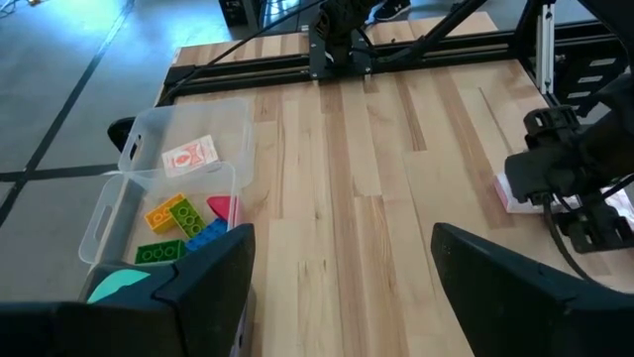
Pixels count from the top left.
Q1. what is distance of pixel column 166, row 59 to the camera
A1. Roughly 237.7 centimetres from the viewpoint.

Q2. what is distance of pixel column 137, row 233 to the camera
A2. Roughly 50.0 centimetres from the viewpoint.

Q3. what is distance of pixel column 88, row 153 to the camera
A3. Roughly 189.4 centimetres from the viewpoint.

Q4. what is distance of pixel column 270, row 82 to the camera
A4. Roughly 67.8 centimetres from the viewpoint.

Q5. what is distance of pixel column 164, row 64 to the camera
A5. Roughly 233.6 centimetres from the viewpoint.

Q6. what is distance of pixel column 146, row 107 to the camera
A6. Roughly 207.9 centimetres from the viewpoint.

